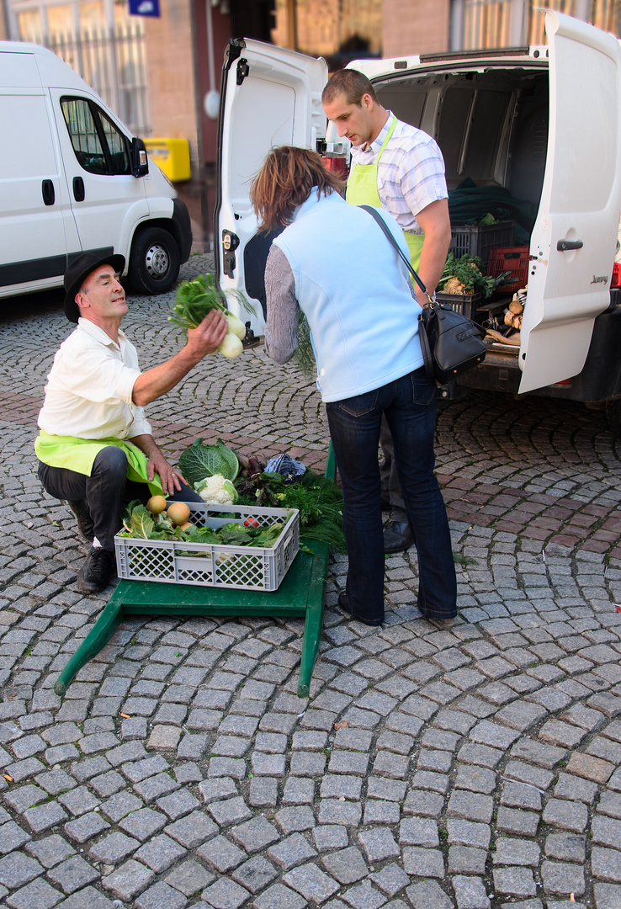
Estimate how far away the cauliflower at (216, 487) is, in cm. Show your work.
Edges: (195, 490), (236, 490)
Actual span ≈ 20.2 cm
Span in pixels = 236 − 195 = 41 px
Focal length ≈ 820 px
Depth = focal length × actual span / span in pixels = 820 × 20.2 / 41 = 404.0 cm
